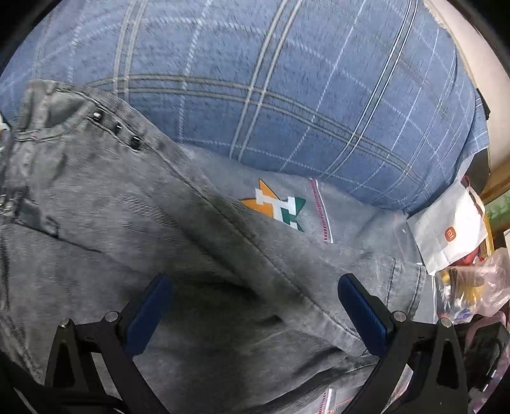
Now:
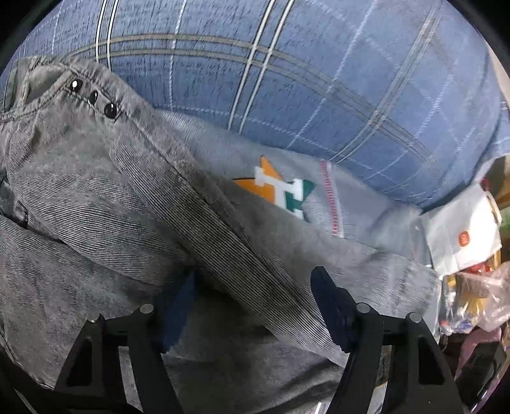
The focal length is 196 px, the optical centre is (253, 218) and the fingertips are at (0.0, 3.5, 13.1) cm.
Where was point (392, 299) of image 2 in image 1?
[383, 294]
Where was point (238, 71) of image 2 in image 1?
[238, 109]
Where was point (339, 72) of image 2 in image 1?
[321, 102]
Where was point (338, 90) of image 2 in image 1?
[320, 118]
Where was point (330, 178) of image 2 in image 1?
[319, 194]
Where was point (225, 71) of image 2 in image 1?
[227, 109]
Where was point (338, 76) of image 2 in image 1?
[320, 106]
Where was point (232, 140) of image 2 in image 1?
[235, 167]
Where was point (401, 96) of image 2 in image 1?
[376, 115]
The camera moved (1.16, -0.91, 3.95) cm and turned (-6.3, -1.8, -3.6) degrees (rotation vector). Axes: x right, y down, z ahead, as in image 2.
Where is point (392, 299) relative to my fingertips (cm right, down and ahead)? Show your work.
Match in image 1: (383, 294)
Lens distortion: too large to triangulate
Depth by eye ≈ 16.2 cm
Right of the camera ≈ 15.3 cm
Down from the camera ≈ 9.0 cm
From the fingertips = (right, down, depth) - fingertips = (15.3, 9.0, 16.2) - (0.0, 3.5, 13.1) = (15.3, 5.5, 3.1) cm
If I closed now, would that point be between the fingertips? no
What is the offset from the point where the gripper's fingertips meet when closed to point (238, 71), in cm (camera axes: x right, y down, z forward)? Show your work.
Match in image 1: (238, 109)
Lens distortion: too large to triangulate
Depth by eye ≈ 14.7 cm
Right of the camera ≈ -1.4 cm
Down from the camera ≈ -13.9 cm
From the fingertips = (right, down, depth) - fingertips = (-1.4, -13.9, 14.7) - (0.0, 3.5, 13.1) = (-1.4, -17.4, 1.6) cm
If I closed now, would that point be between the fingertips? no
